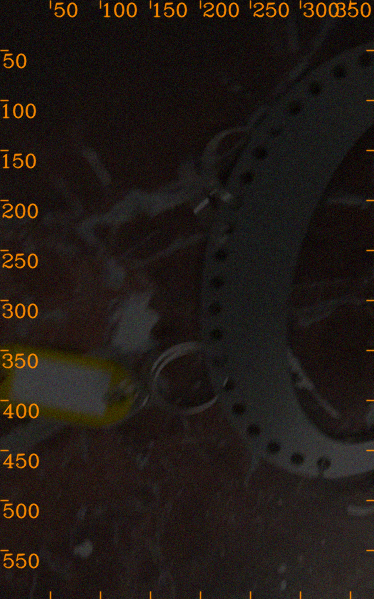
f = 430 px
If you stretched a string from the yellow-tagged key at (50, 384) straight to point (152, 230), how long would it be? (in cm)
5.9 cm
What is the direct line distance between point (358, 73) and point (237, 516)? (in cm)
14.4 cm
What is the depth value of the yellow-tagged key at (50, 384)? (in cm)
14.3 cm
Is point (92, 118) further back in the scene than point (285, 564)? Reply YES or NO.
YES
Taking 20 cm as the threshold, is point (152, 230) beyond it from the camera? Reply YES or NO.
NO
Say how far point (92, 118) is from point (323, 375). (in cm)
10.8 cm
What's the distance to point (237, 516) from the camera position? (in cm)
13.3 cm
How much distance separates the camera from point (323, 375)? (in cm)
13.6 cm
